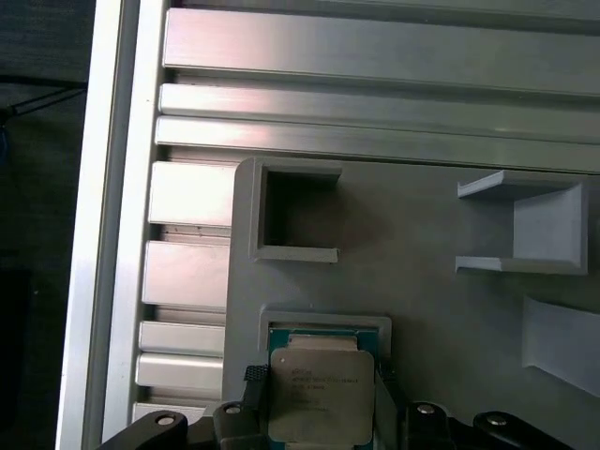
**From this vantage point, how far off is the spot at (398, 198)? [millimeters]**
That's 179 mm.

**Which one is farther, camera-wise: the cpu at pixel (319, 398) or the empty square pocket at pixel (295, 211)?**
The empty square pocket lies farther out.

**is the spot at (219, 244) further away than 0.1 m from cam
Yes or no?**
Yes.

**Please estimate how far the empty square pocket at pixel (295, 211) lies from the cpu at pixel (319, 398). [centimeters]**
Best guess: 8.2 cm.

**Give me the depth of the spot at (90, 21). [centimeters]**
It's about 109.4 cm away.

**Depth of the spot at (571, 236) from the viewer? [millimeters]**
I'd say 141 mm.

